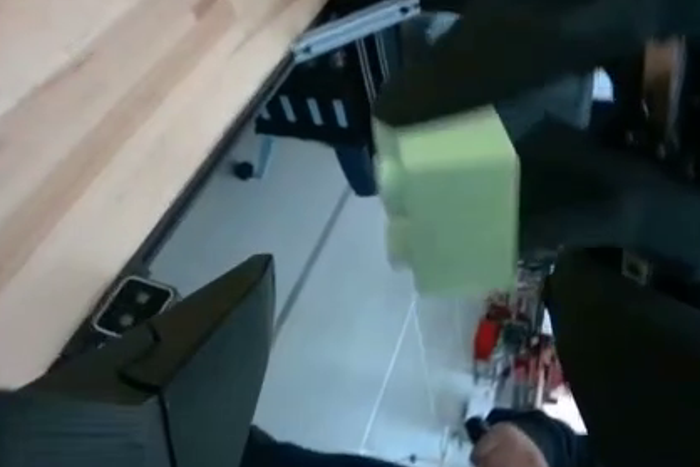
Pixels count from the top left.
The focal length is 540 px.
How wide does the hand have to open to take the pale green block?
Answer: 0.023 m
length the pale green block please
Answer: 0.034 m
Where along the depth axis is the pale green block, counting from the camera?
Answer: 0.093 m
